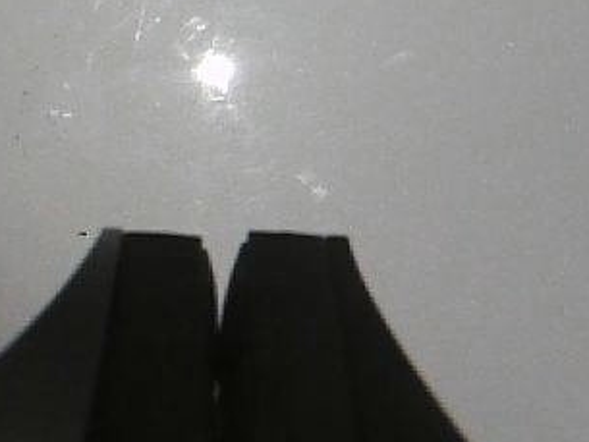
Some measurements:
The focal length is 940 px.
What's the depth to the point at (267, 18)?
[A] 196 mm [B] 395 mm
[B]
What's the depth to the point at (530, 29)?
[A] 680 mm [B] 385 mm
[B]
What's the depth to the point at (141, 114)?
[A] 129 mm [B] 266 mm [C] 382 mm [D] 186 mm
[C]
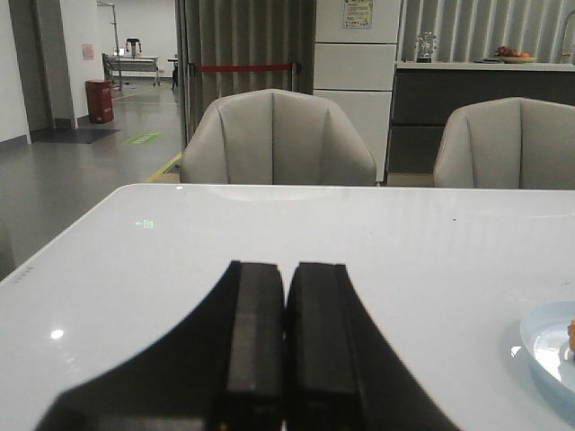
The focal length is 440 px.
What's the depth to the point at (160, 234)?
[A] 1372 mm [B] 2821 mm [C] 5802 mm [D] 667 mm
[D]
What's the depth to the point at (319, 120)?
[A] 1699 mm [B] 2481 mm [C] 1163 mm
[C]
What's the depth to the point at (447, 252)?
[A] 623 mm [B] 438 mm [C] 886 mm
[A]
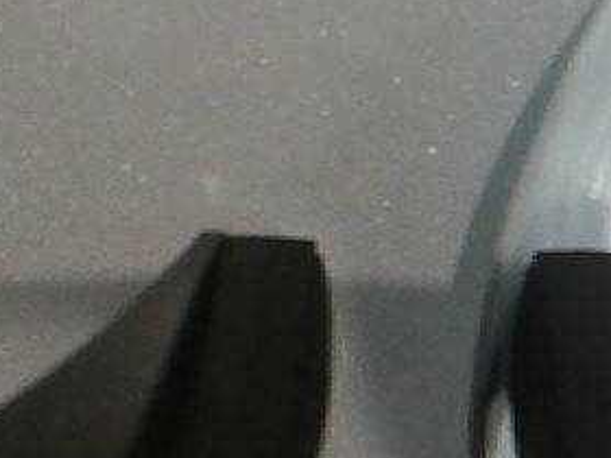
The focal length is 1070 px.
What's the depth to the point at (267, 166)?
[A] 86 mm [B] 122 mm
[B]
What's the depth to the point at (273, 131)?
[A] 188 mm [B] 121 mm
[B]
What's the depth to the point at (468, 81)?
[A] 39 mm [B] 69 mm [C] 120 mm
[C]
